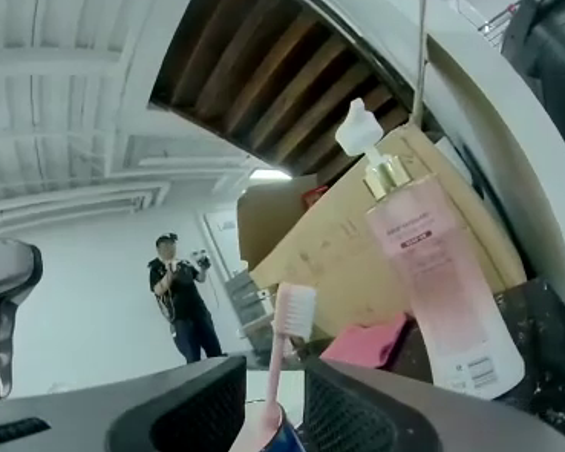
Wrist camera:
**How far is the surface at <78, 268> from the surface at <329, 101>?**
2.9 m

**Estimate the camera's range to the surface at <78, 268>.**
1.9 m

**Which of the surface at <395, 40> and the surface at <130, 362> is the camera farther from?**
The surface at <130, 362>

**Camera distance of the surface at <58, 250>?**
1.8 m

